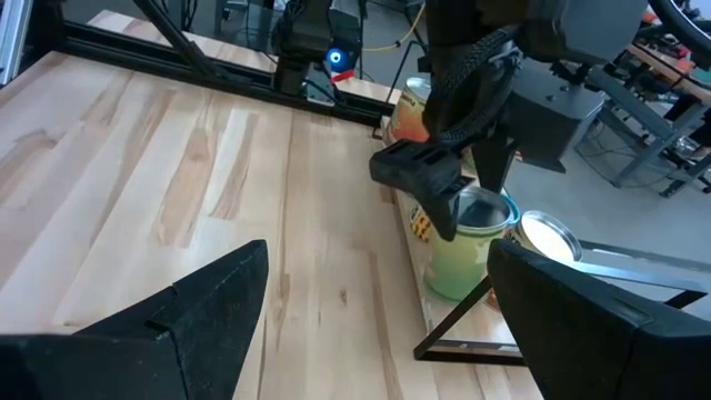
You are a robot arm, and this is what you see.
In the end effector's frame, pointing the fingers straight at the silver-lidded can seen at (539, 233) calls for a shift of 176mm right and 105mm down.
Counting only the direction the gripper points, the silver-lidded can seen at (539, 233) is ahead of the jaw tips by 230mm.
